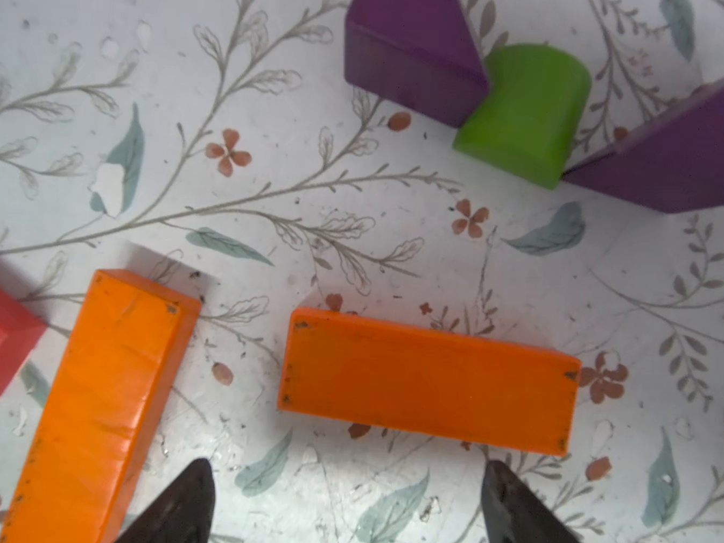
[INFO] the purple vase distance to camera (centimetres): no purple vase in view
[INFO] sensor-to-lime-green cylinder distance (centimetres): 10.8
